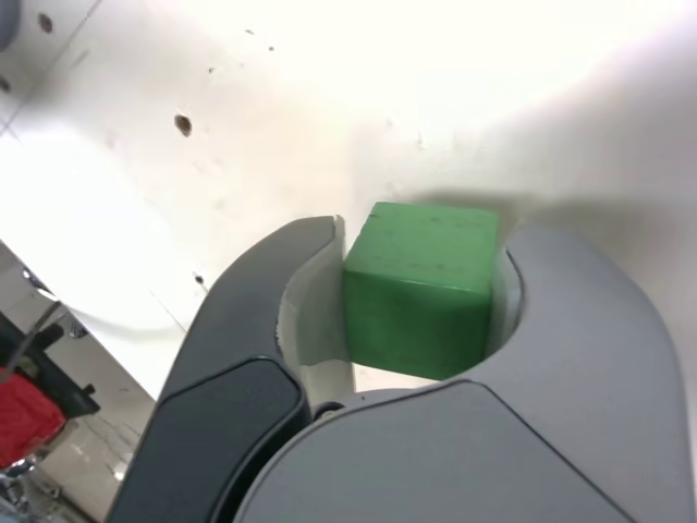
[request] What is the distance between the camera and the point at column 101, row 376?
[reply] 6.9 feet
[request] Say how much deeper the point at column 29, row 393 sits than the point at column 688, row 202.
[reply] 3.5 feet
[request] How far is it from the point at column 126, row 447 over to the point at column 688, row 202?
[reply] 9.7 feet
[request] The point at column 85, row 342 — depth?
[reply] 6.5 feet
[request] Give an estimate of the distance between the point at column 272, row 43 and the point at column 85, row 342.
[reply] 7.2 feet
